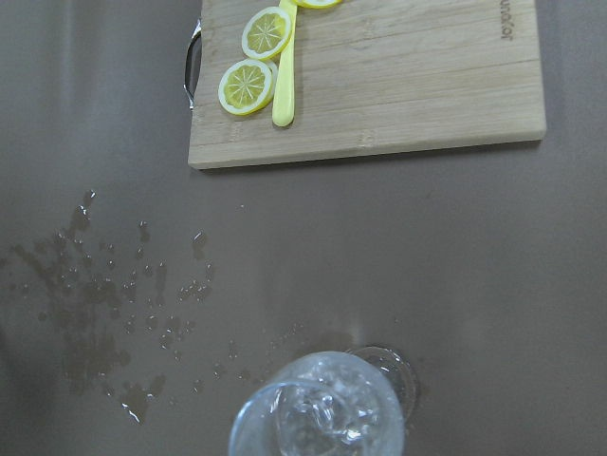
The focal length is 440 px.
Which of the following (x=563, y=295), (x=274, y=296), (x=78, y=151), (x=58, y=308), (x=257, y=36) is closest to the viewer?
(x=563, y=295)

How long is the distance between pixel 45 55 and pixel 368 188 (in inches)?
19.00

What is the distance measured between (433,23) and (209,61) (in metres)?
0.230

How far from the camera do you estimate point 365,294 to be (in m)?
0.384

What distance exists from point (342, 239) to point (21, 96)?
485mm

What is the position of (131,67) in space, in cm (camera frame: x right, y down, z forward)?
(-20.8, -19.1, 52.7)

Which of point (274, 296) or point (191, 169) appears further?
point (191, 169)

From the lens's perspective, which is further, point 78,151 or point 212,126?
point 78,151

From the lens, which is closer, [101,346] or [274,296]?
[274,296]

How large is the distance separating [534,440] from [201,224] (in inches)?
13.54

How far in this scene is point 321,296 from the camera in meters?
0.396

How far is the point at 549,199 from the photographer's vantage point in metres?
0.352

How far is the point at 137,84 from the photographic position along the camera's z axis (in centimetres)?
51.8

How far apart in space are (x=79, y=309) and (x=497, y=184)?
1.450ft

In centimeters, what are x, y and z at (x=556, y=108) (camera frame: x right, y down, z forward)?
(20.9, -9.8, 36.3)

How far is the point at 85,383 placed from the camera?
1.506 feet

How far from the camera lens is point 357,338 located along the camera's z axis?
378 mm

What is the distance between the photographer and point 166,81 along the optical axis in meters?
0.505

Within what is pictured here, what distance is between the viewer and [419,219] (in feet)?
1.252

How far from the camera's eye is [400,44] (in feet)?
1.320

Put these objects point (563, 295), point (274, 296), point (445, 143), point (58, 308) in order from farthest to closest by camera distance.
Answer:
point (58, 308)
point (274, 296)
point (445, 143)
point (563, 295)

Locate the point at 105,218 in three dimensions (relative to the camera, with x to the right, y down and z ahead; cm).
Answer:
(-22.4, -1.0, 49.3)

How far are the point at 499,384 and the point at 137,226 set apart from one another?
0.380m
